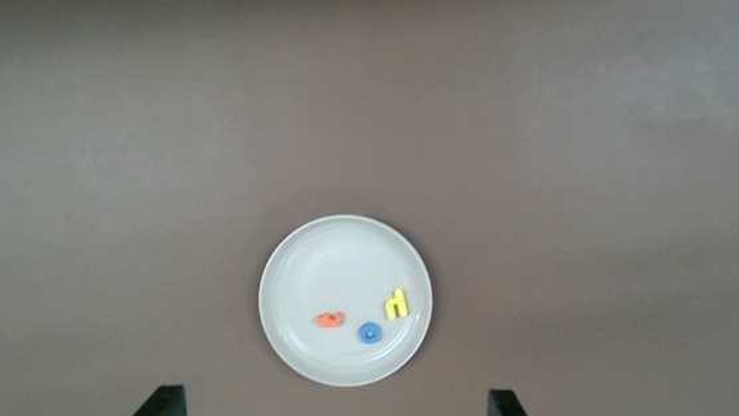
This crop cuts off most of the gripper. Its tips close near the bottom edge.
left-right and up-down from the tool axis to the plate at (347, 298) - 1.8 cm left, then 9.1 cm down
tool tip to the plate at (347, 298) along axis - 43.4 cm
